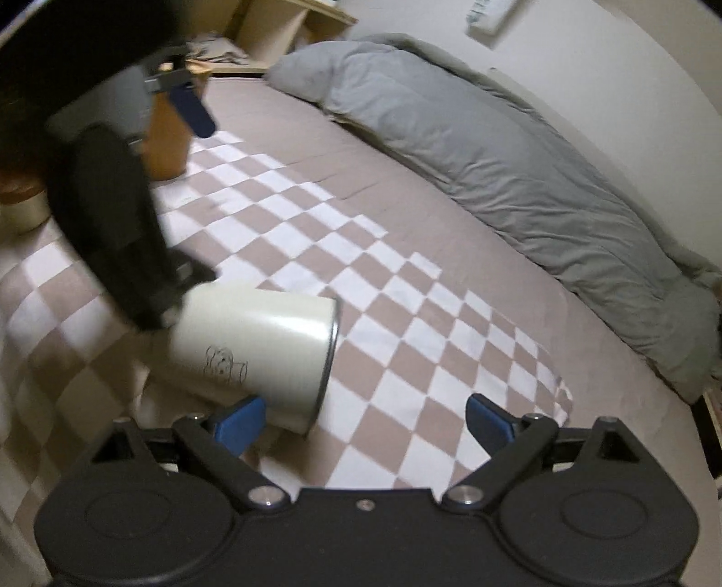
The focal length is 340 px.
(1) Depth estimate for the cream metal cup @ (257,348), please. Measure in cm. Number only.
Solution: 14.1
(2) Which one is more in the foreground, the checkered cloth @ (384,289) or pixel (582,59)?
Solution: checkered cloth @ (384,289)
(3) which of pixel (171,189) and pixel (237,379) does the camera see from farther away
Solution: pixel (171,189)
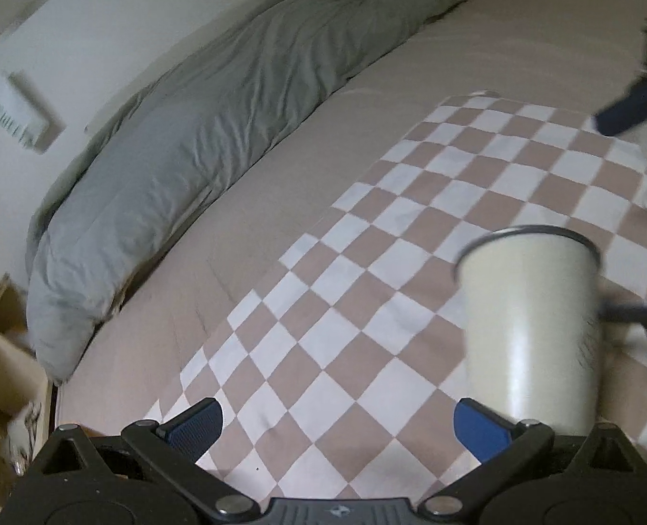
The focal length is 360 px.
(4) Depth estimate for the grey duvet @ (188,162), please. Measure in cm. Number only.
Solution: 80.6
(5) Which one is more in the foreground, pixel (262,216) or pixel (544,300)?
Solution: pixel (544,300)
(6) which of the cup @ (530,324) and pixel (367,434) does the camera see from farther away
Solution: pixel (367,434)
